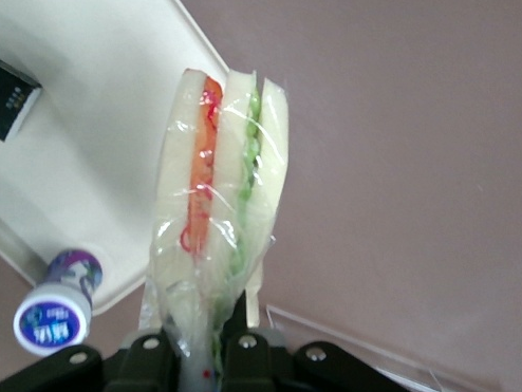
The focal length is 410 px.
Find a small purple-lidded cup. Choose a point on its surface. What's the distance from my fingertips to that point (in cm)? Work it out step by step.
Where the fingertips would meet: at (212, 307), depth ≈ 15.5 cm
Small purple-lidded cup: at (55, 310), depth ≈ 31.1 cm
Forward = object depth - fingertip depth = 31.1 - 15.5 = 15.6 cm
Right of the fingertips ≈ -13.1 cm
Down from the fingertips ≈ 5.6 cm
Total distance = √(forward² + right² + down²) = √(15.6² + (-13.1)² + 5.6²) = 21.1 cm
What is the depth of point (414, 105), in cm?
39.6
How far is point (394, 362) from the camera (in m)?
0.48
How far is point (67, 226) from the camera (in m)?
0.38
